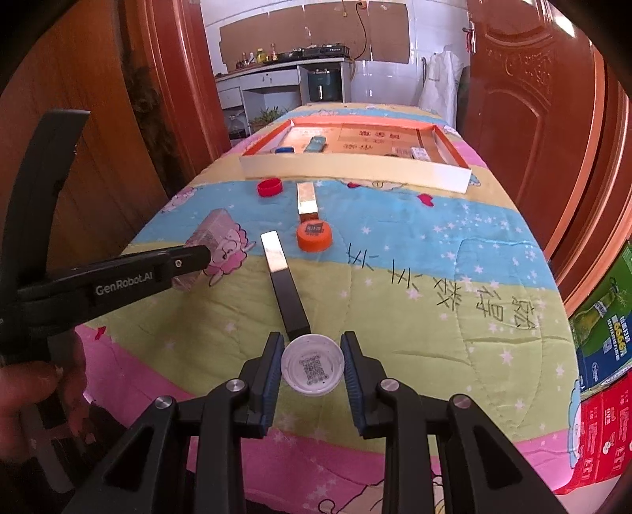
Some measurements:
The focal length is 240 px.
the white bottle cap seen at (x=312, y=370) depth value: 11 cm.
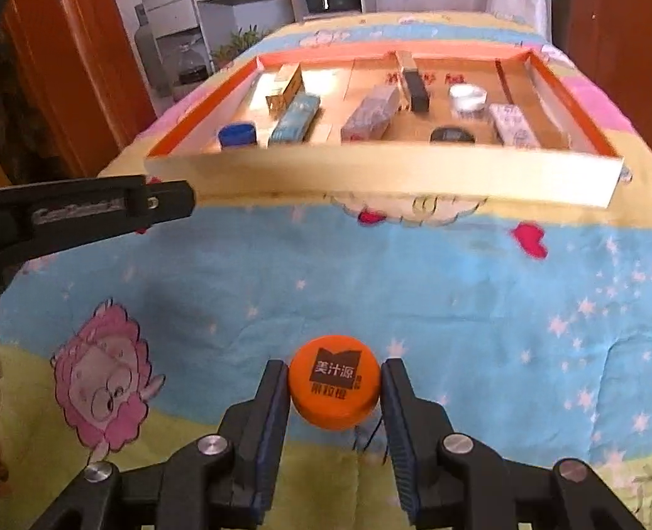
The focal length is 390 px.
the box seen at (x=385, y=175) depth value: 21 cm.
